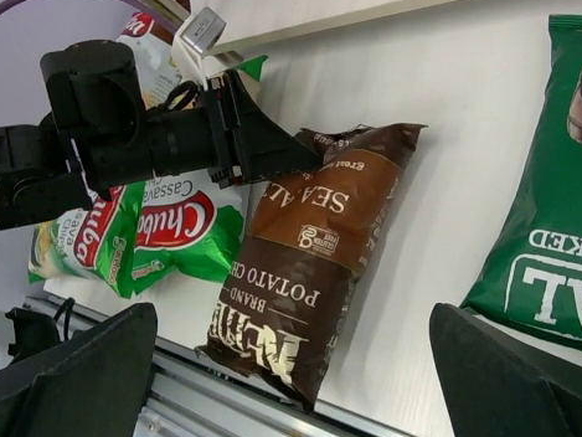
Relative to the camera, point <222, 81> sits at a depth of 0.418 m.
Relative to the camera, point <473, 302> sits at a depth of 0.335 m.
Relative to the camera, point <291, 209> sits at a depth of 0.439 m.
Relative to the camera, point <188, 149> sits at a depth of 0.397 m.
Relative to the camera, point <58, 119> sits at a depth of 0.359 m.
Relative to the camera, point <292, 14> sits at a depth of 0.535 m.
